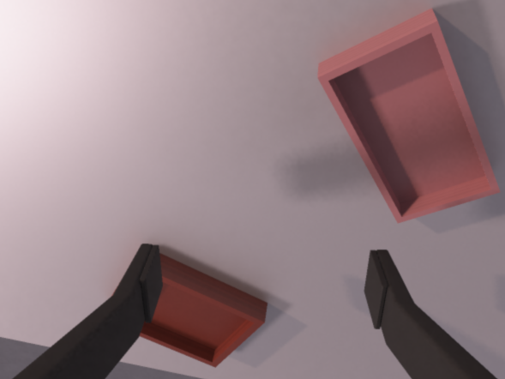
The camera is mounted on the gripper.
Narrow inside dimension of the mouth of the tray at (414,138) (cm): 3.2 cm
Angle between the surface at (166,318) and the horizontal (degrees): 0°
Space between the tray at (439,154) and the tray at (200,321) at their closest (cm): 8.9 cm
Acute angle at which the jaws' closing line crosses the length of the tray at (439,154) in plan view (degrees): 58°
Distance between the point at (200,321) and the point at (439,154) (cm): 15.3 cm
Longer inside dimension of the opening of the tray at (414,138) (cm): 6.3 cm
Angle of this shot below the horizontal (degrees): 49°
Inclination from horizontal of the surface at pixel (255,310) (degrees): 90°
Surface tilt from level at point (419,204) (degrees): 90°
